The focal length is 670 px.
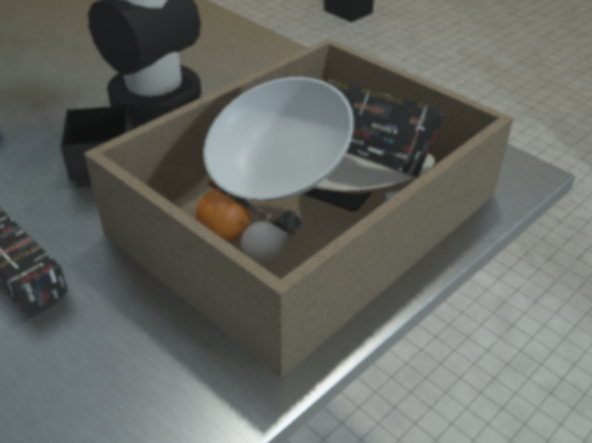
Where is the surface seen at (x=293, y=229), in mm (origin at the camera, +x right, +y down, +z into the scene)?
(-3, 9, 784)

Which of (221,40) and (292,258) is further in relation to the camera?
(221,40)

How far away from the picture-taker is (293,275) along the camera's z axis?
59.5 centimetres

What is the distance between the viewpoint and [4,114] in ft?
3.321

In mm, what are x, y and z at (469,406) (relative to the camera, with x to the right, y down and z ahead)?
(384, 411, 1471)

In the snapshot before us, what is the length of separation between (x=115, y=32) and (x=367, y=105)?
367 mm

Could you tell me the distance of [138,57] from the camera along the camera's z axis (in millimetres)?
913

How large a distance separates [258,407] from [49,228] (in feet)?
1.199

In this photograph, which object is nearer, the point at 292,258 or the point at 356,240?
the point at 356,240

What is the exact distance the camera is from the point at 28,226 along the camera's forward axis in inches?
32.36

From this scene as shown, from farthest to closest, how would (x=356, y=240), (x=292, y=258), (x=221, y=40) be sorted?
(x=221, y=40) → (x=292, y=258) → (x=356, y=240)

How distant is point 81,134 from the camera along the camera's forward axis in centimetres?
95.0

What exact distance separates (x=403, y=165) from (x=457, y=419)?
87.9 centimetres

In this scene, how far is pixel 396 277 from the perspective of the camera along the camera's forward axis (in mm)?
757

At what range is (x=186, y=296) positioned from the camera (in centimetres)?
72.7

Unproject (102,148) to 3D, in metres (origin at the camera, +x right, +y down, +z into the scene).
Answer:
(-0.212, -0.080, 0.740)

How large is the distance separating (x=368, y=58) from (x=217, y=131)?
254 mm

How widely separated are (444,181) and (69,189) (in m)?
0.480

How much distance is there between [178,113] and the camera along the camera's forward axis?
79.7 cm

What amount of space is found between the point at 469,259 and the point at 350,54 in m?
0.335

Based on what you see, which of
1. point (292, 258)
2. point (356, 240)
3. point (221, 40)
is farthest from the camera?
point (221, 40)

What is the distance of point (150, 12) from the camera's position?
908mm
